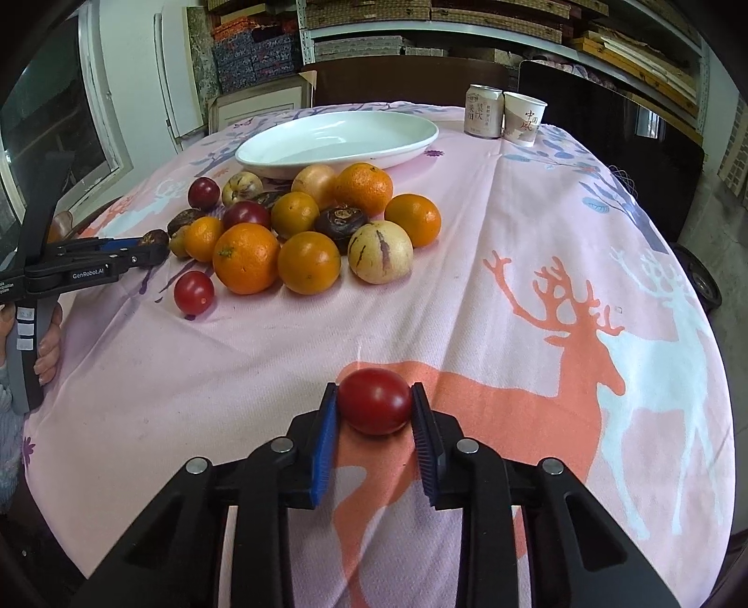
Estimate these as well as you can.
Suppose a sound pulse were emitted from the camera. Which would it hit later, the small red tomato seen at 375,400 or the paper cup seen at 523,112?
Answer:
the paper cup
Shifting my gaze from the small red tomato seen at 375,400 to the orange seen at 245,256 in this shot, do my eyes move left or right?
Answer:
left
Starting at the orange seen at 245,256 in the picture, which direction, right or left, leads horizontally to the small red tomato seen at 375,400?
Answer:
right
